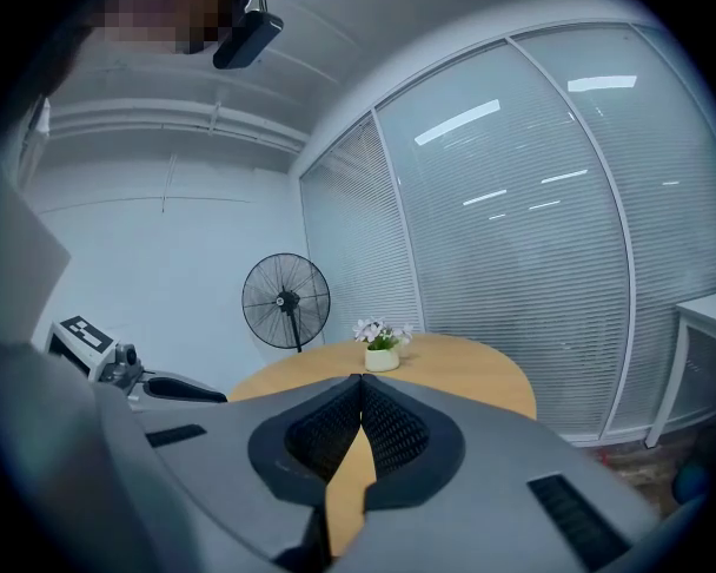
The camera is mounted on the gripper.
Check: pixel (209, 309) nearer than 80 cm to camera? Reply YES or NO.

NO

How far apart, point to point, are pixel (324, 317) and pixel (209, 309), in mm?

1035 mm

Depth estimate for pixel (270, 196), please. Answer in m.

1.771 m

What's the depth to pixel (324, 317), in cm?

149.3 cm

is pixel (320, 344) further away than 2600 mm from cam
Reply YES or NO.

NO

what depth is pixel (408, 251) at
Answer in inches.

40.5 in

